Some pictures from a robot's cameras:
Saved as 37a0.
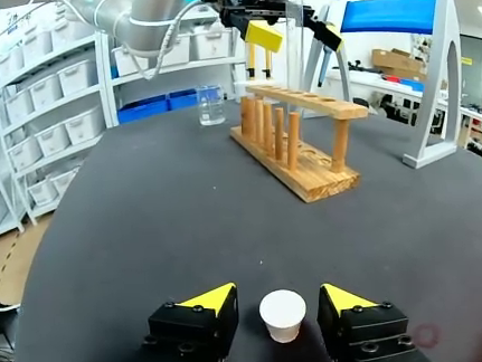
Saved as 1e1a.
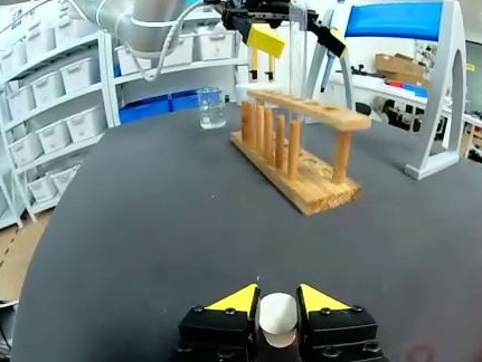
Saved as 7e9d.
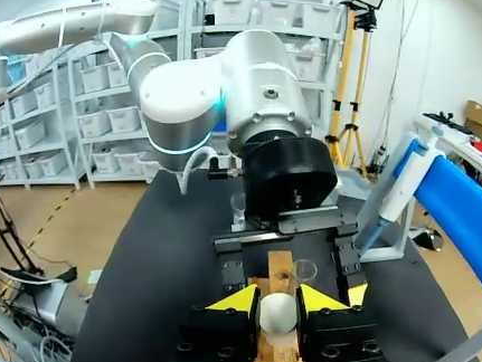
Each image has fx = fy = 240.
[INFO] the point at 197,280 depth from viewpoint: 39.5 centimetres
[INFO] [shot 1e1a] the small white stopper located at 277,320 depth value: 8.6 centimetres
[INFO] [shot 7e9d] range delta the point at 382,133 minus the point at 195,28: 81.9 centimetres
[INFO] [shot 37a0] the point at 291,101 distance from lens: 25.1 centimetres
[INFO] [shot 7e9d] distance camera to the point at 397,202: 25.9 centimetres
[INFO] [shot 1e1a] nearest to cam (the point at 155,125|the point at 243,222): the point at 243,222
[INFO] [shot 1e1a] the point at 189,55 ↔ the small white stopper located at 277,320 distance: 188.0 centimetres
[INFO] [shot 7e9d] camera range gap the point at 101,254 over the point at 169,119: 114.0 centimetres
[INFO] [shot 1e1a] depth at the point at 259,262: 16.4 centimetres
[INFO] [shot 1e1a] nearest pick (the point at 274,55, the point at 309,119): the point at 274,55
